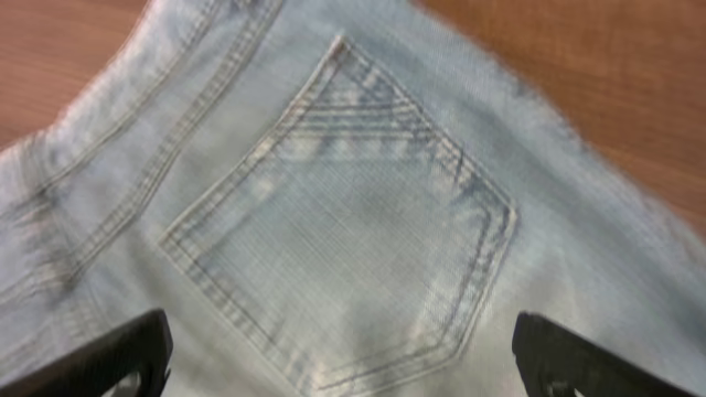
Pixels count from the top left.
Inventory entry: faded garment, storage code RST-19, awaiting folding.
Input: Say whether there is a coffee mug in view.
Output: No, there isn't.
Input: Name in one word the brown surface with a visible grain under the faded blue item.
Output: Wood
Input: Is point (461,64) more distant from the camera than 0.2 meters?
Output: no
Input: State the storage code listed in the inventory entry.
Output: The storage code is RST-19.
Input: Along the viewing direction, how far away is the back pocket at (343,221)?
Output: 0.163 meters
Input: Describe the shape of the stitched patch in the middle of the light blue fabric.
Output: Five-sided, like a pentagon
